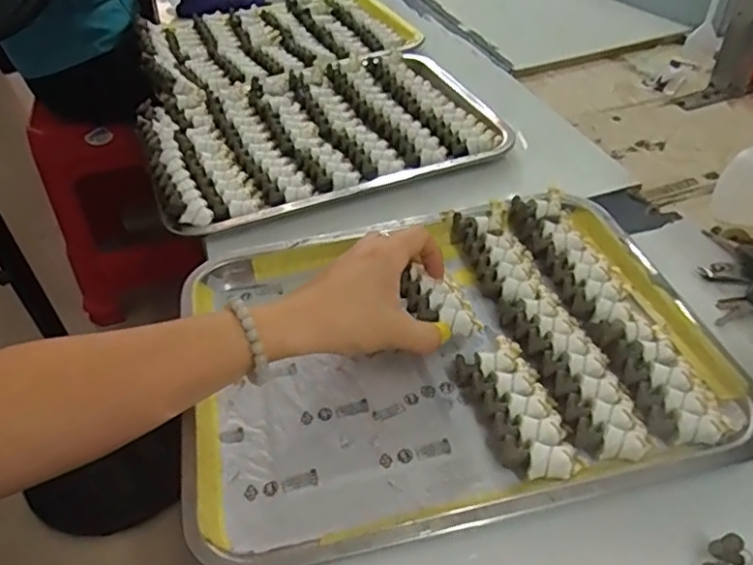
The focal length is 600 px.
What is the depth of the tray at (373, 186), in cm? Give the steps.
Opposite edges: (159, 215), (505, 123)
Physical span ≈ 37.4 cm
Span in the image = √((505 - 159)² + (215 - 123)²) = 358 px
Distance = focal length · physical span / span in the image = 600 · 37.4 / 358 = 62.7 cm
